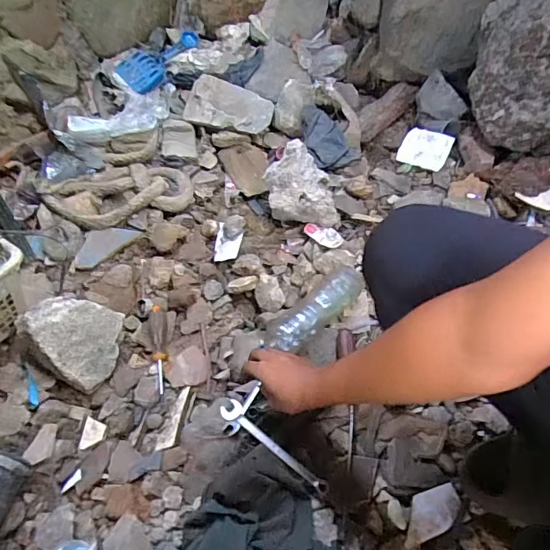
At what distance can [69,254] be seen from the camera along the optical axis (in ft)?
2.782

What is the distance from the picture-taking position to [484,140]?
940 mm

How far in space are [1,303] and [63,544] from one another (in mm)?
353

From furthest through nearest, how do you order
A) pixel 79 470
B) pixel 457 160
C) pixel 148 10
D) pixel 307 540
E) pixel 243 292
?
pixel 148 10, pixel 457 160, pixel 243 292, pixel 79 470, pixel 307 540

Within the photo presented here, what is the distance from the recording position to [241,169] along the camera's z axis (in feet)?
3.180

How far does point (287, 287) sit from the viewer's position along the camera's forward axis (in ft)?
2.774

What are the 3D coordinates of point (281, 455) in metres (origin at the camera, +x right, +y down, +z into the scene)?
(0.009, 0.251, 0.636)

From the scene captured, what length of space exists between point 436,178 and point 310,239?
1.028 ft

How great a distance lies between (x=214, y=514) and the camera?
0.597 metres

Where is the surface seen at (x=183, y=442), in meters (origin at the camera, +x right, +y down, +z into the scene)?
(-0.138, 0.251, 0.684)

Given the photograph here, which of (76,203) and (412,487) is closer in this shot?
(412,487)

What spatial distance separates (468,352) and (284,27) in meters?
1.035

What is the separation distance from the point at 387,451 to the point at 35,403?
1.785ft

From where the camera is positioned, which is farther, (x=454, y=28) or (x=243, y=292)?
(x=454, y=28)

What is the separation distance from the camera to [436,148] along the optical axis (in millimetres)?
982

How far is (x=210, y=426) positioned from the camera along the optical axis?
69.6cm

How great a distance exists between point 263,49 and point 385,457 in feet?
3.181

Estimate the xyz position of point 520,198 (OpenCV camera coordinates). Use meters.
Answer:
(0.463, -0.144, 0.862)

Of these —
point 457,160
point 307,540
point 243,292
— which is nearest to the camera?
point 307,540

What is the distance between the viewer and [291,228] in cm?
92.0

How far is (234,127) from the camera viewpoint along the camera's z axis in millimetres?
1018

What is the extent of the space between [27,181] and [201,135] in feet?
1.194
